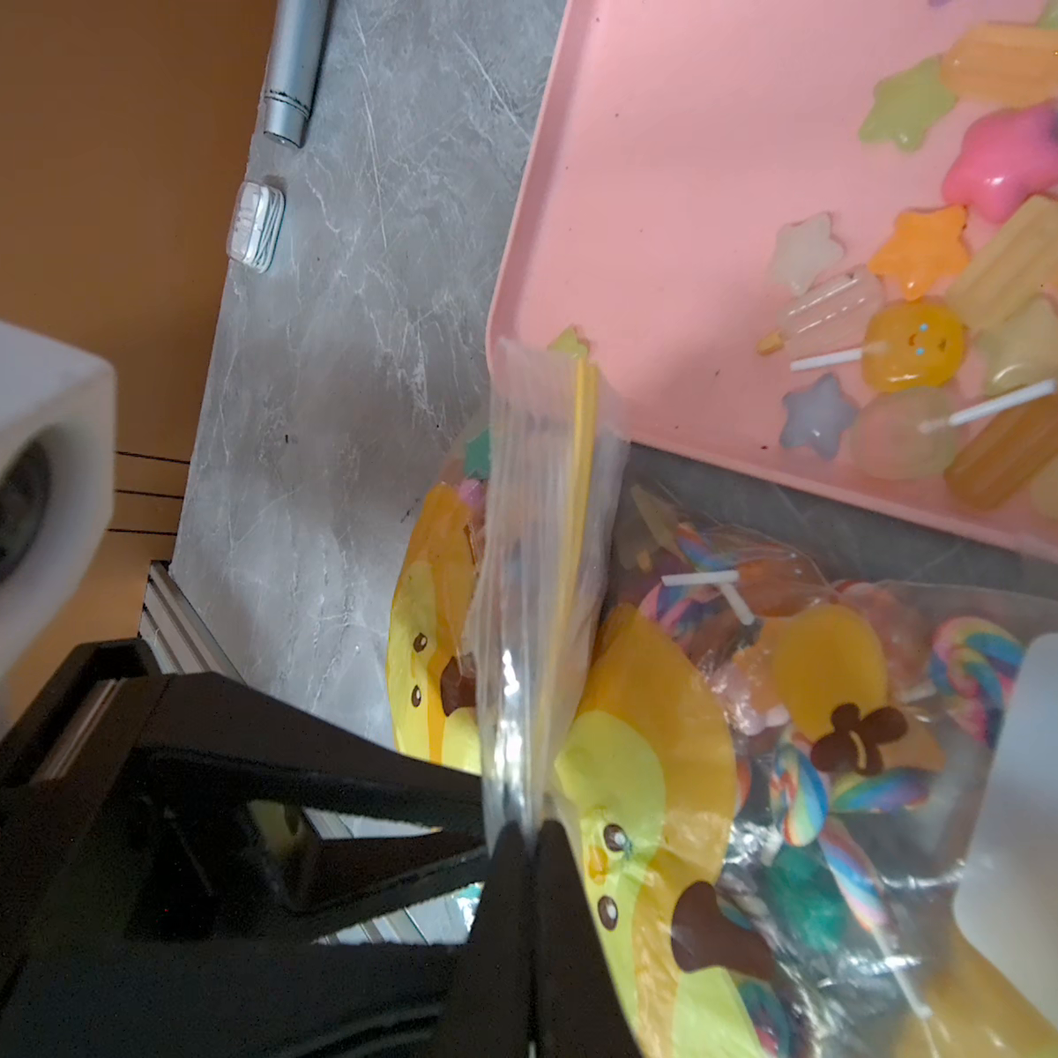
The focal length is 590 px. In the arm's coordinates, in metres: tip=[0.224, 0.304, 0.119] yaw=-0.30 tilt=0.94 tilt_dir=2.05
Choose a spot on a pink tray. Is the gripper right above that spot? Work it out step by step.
Pink tray: at (706, 100)
Spot straight below the gripper: (732, 775)
Offset right in the image ≈ -0.015 m
Offset up in the image ≈ 0.200 m
Image right, in the arm's axes = (cos(yaw), sin(yaw)) = (cos(-0.30), sin(-0.30)) = (0.955, -0.296)
Image up, in the arm's axes = (-sin(yaw), cos(yaw)) = (0.296, 0.955)
Move = offset right × image right + offset up × image up = -0.015 × (0.955, -0.296) + 0.200 × (0.296, 0.955) = (0.045, 0.195) m
New position = tip + move = (0.224, 0.304) + (0.045, 0.195) = (0.269, 0.499) m
Length of the move = √(0.045² + 0.195²) = 0.200 m
Lined up (within 0.02 m)? 0.200 ≥ 0.02, so no
